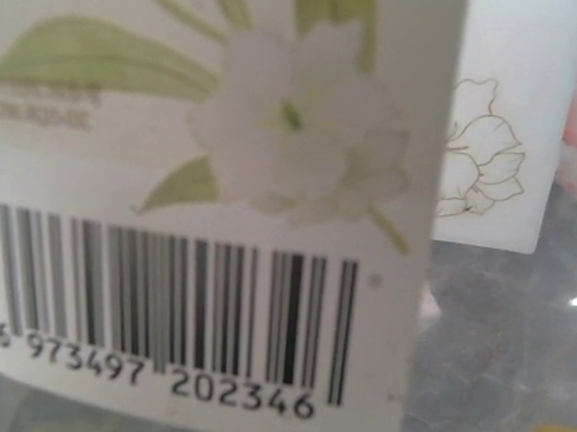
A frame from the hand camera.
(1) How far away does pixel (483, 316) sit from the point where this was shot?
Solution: The camera is 21.7 cm from pixel (483, 316).
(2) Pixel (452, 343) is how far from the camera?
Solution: Looks like 21.3 cm.
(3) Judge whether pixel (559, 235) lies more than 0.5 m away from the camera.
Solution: no
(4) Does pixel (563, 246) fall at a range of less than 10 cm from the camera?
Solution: no
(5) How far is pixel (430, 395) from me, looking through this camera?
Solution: 20.5 cm or so.
